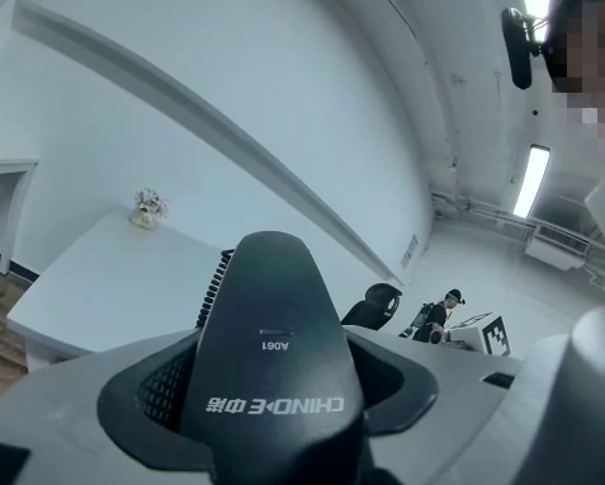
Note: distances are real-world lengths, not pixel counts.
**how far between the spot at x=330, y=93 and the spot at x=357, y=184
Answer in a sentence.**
As the crow flies, the spot at x=330, y=93 to the spot at x=357, y=184 is 0.78 m.

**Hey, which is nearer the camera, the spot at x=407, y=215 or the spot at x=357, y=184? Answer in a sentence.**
Comparing the spot at x=407, y=215 with the spot at x=357, y=184, the nearer to the camera is the spot at x=357, y=184.

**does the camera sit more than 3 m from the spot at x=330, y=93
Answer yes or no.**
no

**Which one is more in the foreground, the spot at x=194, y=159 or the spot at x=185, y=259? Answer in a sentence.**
Of the spot at x=194, y=159 and the spot at x=185, y=259, nearest the camera position is the spot at x=185, y=259.

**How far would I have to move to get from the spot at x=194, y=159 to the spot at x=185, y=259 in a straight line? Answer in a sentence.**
In the real scene, the spot at x=194, y=159 and the spot at x=185, y=259 are separated by 0.62 m, point to point.

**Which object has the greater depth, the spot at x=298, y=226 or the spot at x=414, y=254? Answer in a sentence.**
As for the spot at x=298, y=226 and the spot at x=414, y=254, the farther away is the spot at x=414, y=254.

